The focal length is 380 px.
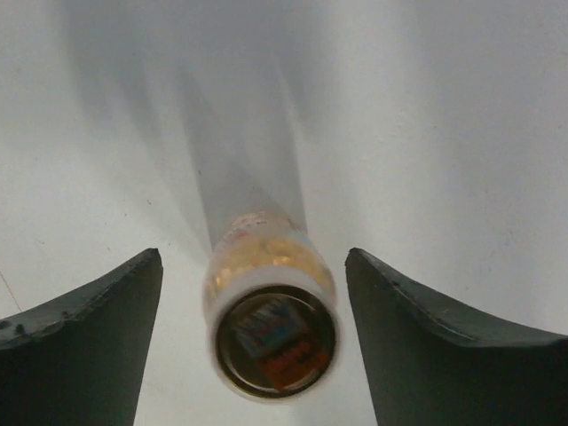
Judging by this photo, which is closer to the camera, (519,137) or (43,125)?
(43,125)

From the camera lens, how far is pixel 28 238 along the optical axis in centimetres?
19.0

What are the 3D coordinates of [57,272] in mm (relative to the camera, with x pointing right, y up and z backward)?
(-121, -32, -194)

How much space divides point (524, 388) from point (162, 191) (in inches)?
6.75

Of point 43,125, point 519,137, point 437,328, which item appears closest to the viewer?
point 437,328

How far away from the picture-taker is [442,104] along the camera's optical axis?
0.200 metres

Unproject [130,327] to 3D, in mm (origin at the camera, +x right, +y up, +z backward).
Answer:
(-45, -34, -108)

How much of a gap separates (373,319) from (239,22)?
0.490ft

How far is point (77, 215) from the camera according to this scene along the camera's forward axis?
19.1cm

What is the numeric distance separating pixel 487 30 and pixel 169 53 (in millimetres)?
158

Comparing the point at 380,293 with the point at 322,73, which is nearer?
the point at 380,293

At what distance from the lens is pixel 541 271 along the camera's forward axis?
0.721 ft

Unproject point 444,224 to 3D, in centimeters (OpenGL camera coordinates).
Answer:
(8.5, -0.6, -21.0)

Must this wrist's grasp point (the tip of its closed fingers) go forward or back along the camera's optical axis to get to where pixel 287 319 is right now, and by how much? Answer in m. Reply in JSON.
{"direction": "back", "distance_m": 0.039}

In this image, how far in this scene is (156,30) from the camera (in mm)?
181

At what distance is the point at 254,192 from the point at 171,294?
0.233 ft

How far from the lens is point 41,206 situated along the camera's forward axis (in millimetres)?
188

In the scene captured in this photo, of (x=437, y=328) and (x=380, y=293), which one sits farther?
(x=380, y=293)

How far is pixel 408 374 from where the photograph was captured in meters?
0.094

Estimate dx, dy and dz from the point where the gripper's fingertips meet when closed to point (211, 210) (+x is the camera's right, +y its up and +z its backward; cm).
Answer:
(-2.6, 1.9, -4.8)

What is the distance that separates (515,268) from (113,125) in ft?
0.747

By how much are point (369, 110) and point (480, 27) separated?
0.222 feet

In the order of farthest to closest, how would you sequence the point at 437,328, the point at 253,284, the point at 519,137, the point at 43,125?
the point at 519,137 → the point at 43,125 → the point at 253,284 → the point at 437,328

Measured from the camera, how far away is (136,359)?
0.113 metres

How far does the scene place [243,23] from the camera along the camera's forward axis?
18.4 cm

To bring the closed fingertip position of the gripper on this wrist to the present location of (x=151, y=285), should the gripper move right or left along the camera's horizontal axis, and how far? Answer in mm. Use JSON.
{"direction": "left", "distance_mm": 35}

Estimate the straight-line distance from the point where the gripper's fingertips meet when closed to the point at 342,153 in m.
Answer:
0.081
